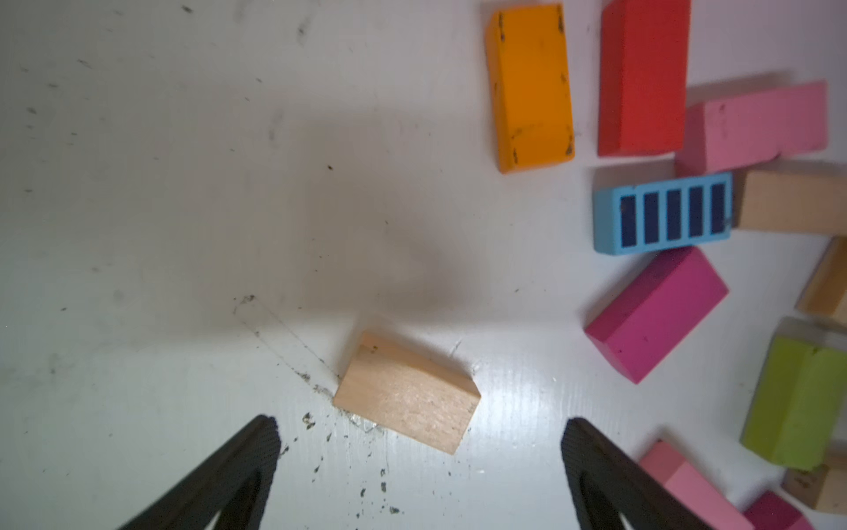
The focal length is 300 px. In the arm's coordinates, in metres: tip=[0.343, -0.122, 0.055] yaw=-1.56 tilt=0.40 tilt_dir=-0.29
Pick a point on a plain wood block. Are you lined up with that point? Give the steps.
Plain wood block: pixel (406, 394)
Going straight down, the gripper lands at: (413, 383)
Offset right in the image ≈ -0.003 m
Offset up in the image ≈ -0.005 m
Image right, in the arm's axes = (cos(yaw), sin(yaw)) = (cos(-1.56), sin(-1.56)) = (0.011, -1.000)
Image up, in the arm's axes = (-sin(yaw), cos(yaw)) = (1.000, 0.011)
Move = offset right · image right + offset up · image up = -0.003 · (0.011, -1.000) + (-0.005) · (1.000, 0.011) = (-0.005, 0.003) m
Goal = tip + move = (0.343, -0.122) + (-0.005, 0.003) = (0.338, -0.119) m
Distance to move = √((-0.005)² + 0.003²) = 0.006 m
Lined up (within 0.02 m)? 0.006 < 0.02, so yes
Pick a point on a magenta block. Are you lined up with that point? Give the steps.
Magenta block: pixel (655, 316)
Going straight down, the gripper lands at: (413, 383)
Offset right in the image ≈ 0.110 m
Offset up in the image ≈ 0.024 m
Image right, in the arm's axes = (cos(yaw), sin(yaw)) = (cos(-1.56), sin(-1.56)) = (0.011, -1.000)
Image up, in the arm's axes = (-sin(yaw), cos(yaw)) = (1.000, 0.011)
Move = offset right · image right + offset up · image up = 0.110 · (0.011, -1.000) + 0.024 · (1.000, 0.011) = (0.025, -0.110) m
Goal = tip + move = (0.343, -0.122) + (0.025, -0.110) = (0.368, -0.232) m
Distance to move = √(0.025² + (-0.110)²) = 0.113 m
Lined up (within 0.02 m)? 0.113 ≥ 0.02, so no
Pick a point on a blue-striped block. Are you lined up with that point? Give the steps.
Blue-striped block: pixel (662, 213)
Going straight down, the gripper lands at: (413, 383)
Offset right in the image ≈ 0.111 m
Offset up in the image ≈ 0.067 m
Image right, in the arm's axes = (cos(yaw), sin(yaw)) = (cos(-1.56), sin(-1.56)) = (0.011, -1.000)
Image up, in the arm's axes = (-sin(yaw), cos(yaw)) = (1.000, 0.011)
Move = offset right · image right + offset up · image up = 0.111 · (0.011, -1.000) + 0.067 · (1.000, 0.011) = (0.068, -0.110) m
Goal = tip + move = (0.343, -0.122) + (0.068, -0.110) = (0.411, -0.232) m
Distance to move = √(0.068² + (-0.110)²) = 0.129 m
Lined up (within 0.02 m)? 0.129 ≥ 0.02, so no
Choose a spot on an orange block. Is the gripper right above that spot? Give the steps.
Orange block: pixel (532, 87)
Going straight down, the gripper lands at: (413, 383)
Offset right in the image ≈ 0.048 m
Offset up in the image ≈ 0.113 m
Image right, in the arm's axes = (cos(yaw), sin(yaw)) = (cos(-1.56), sin(-1.56)) = (0.011, -1.000)
Image up, in the arm's axes = (-sin(yaw), cos(yaw)) = (1.000, 0.011)
Move = offset right · image right + offset up · image up = 0.048 · (0.011, -1.000) + 0.113 · (1.000, 0.011) = (0.114, -0.047) m
Goal = tip + move = (0.343, -0.122) + (0.114, -0.047) = (0.457, -0.169) m
Distance to move = √(0.114² + (-0.047)²) = 0.123 m
Lined up (within 0.02 m)? 0.123 ≥ 0.02, so no
